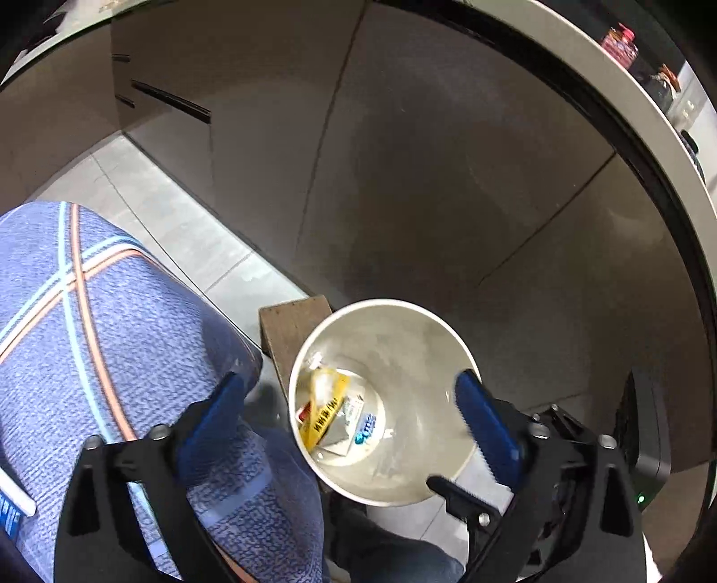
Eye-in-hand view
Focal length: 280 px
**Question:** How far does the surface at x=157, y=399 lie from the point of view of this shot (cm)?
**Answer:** 9.6 cm

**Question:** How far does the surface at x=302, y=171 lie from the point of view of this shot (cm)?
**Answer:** 45.8 cm

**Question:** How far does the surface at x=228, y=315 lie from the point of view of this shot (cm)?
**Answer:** 69.6 cm

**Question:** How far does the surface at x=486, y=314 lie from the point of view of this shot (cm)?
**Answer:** 43.0 cm

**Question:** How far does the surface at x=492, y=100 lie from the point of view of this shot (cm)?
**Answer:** 21.2 cm

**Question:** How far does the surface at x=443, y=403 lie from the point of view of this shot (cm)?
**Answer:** 30.5 cm

